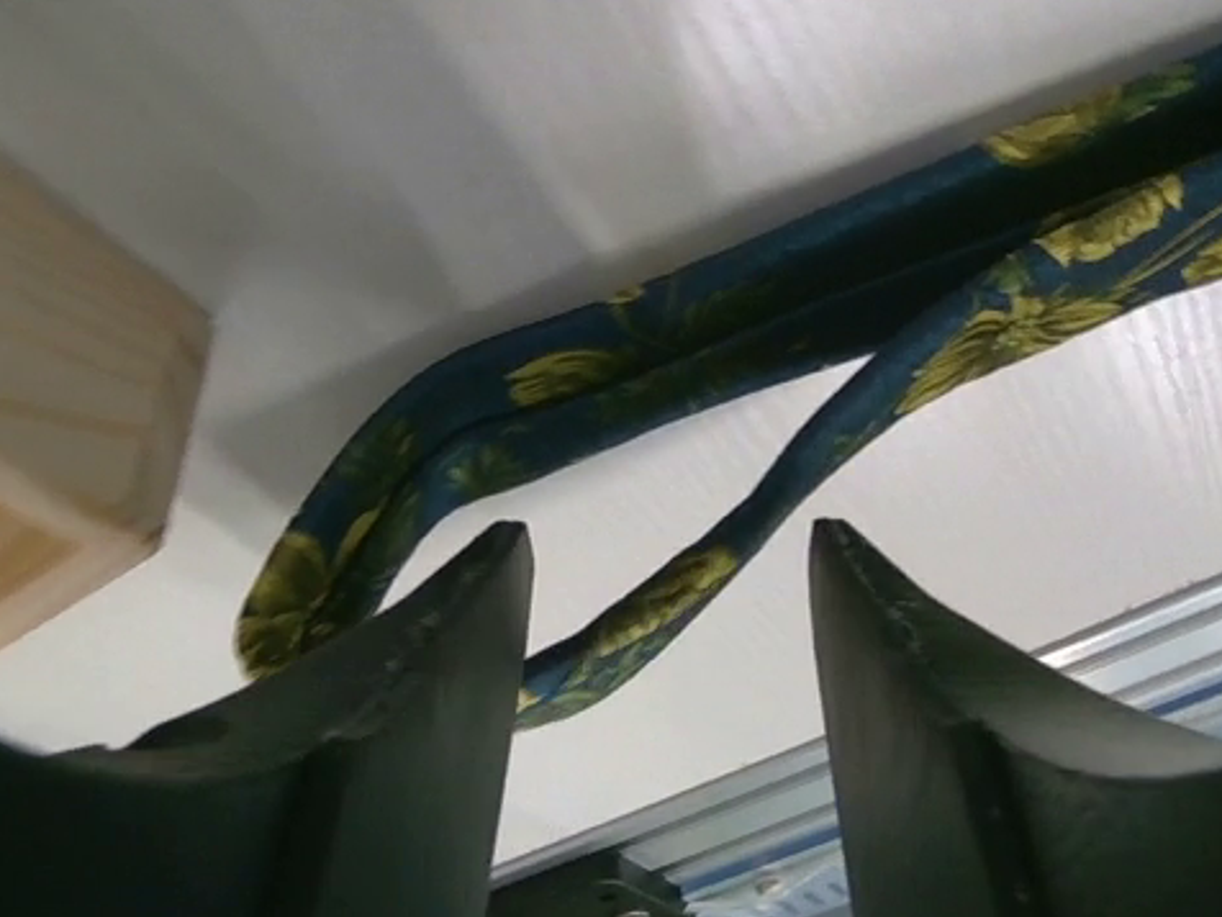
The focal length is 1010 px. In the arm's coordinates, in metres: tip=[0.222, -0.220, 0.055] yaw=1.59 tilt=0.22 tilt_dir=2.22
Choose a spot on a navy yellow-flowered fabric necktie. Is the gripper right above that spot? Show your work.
Navy yellow-flowered fabric necktie: at (1187, 175)
Where the gripper would land: (632, 391)
Offset right in the picture: about 0.090 m
Offset up in the picture: about 0.033 m
Picture right, in the arm's axes = (cos(yaw), sin(yaw)) = (cos(1.59), sin(1.59)) = (-0.019, 1.000)
Picture up, in the arm's axes = (-sin(yaw), cos(yaw)) = (-1.000, -0.019)
Move = offset right * picture right + offset up * picture up = 0.090 * (-0.019, 1.000) + 0.033 * (-1.000, -0.019) = (-0.035, 0.089) m
Goal = tip + move = (0.222, -0.220) + (-0.035, 0.089) = (0.187, -0.131) m
Distance to move = sqrt((-0.035)^2 + 0.089^2) = 0.096 m
Lined up (within 0.02 m)? 0.096 >= 0.02, so no
